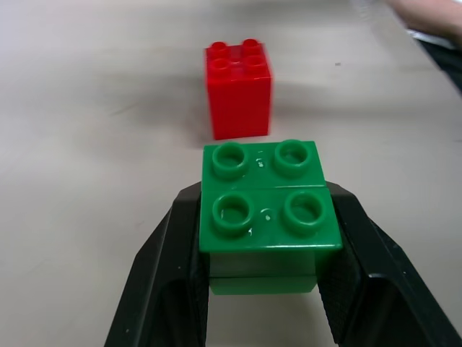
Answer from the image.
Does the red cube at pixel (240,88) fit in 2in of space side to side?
yep

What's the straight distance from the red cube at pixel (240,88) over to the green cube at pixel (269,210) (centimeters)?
8.0

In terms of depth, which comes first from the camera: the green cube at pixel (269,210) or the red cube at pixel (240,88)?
green cube

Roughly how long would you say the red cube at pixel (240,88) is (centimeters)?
4.6

